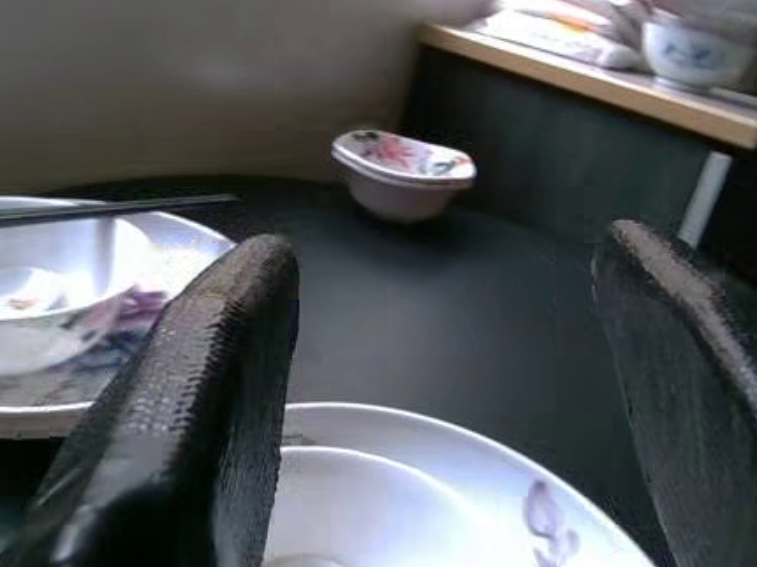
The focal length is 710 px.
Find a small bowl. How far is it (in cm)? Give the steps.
Location: (690, 57)
Edge pixels: (643, 46), (746, 72)
Size in pixels = √((746 - 643)² + (72 - 46)²) = 106 px
True size ≈ 10.1 cm
Depth = focal length · true size / size in pixels = 710 · 10.1 / 106 = 67.7 cm
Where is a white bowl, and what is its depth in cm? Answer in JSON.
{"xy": [99, 257], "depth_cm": 39.0}
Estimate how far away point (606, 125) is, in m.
0.700
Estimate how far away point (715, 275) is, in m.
0.079
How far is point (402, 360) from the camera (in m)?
0.425
